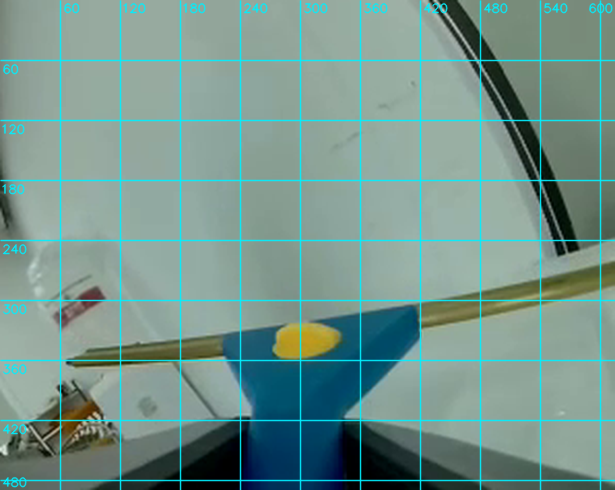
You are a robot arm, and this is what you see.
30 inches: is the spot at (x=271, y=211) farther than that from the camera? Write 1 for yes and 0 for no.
0
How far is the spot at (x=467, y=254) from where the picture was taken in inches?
11.3 inches.
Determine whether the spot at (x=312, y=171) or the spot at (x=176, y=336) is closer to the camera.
The spot at (x=312, y=171).
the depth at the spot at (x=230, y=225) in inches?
18.9 inches.
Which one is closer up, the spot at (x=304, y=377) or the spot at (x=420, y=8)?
The spot at (x=304, y=377).
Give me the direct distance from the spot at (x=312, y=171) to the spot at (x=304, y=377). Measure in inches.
11.3 inches.
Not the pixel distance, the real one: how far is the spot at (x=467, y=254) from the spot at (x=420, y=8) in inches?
9.0 inches.
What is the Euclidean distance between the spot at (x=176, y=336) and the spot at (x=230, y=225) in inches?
21.7 inches.
